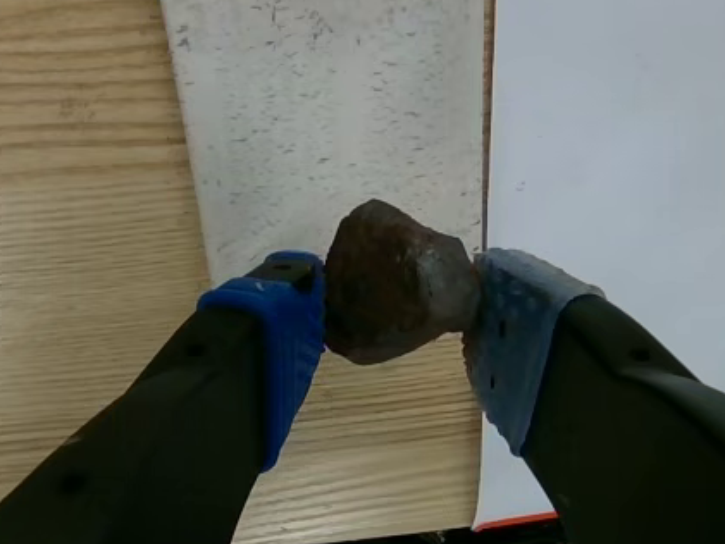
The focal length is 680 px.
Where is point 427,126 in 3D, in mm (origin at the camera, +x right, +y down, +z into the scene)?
(13, -29, 135)

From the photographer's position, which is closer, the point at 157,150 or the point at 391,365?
the point at 157,150

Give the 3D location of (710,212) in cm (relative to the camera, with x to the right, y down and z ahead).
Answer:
(8.5, -1.4, 16.8)

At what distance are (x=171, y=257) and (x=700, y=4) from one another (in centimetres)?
12.8

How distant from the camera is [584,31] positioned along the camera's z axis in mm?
145

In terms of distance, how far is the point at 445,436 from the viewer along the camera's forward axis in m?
0.191

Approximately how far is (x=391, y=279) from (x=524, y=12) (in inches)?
2.54

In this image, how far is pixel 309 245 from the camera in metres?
0.142

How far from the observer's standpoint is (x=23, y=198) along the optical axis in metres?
0.147

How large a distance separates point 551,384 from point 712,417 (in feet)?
0.104

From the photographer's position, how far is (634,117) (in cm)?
15.5

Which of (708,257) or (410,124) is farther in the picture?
(708,257)

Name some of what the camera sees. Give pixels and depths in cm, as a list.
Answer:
- mineral (384, 283): 12.4 cm

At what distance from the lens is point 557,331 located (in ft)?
0.364

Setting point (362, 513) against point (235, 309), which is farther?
point (362, 513)

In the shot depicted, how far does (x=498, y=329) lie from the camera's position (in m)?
0.126

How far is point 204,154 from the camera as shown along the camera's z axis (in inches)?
5.16

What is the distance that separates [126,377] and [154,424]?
92mm
